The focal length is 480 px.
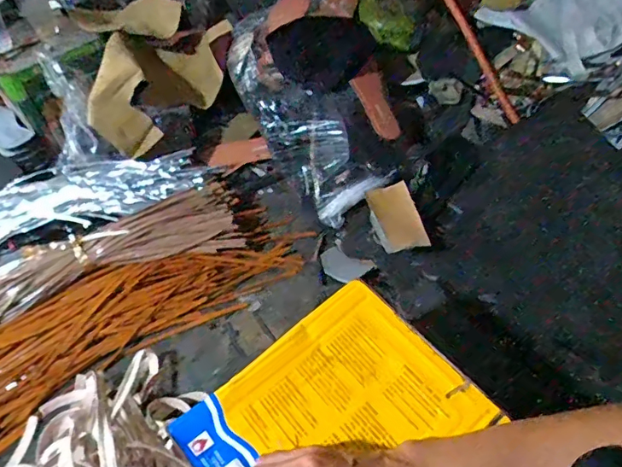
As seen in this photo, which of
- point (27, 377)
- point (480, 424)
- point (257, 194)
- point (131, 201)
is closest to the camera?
point (480, 424)

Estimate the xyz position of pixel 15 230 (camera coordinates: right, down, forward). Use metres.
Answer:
(-0.575, -0.005, 0.947)

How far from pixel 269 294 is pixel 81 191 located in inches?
16.95

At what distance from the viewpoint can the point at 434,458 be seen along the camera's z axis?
0.406 meters

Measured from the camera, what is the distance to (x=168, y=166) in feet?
3.170

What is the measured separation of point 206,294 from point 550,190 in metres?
0.874

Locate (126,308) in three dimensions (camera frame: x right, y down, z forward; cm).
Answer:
(-32.1, 13.1, 84.3)

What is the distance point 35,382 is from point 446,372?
653mm

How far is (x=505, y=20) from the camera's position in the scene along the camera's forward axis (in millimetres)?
1113

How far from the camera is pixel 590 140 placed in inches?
40.75

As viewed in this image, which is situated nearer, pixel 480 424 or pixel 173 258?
pixel 480 424

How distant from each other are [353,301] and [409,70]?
30.95 inches

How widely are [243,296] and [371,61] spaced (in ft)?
1.845

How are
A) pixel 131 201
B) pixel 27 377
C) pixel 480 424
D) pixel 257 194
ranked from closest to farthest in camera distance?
pixel 480 424 → pixel 27 377 → pixel 131 201 → pixel 257 194

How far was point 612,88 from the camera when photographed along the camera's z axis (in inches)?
40.49

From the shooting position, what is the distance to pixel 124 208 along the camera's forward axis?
952mm

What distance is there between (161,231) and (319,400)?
53.5 cm

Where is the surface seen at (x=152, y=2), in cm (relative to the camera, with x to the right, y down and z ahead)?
(-38.3, -55.6, 117.8)

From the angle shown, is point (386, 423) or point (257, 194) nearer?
point (386, 423)

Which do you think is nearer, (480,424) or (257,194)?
(480,424)

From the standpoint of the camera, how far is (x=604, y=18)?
111.7 centimetres

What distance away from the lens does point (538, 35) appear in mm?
1119

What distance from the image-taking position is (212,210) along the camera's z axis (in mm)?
944
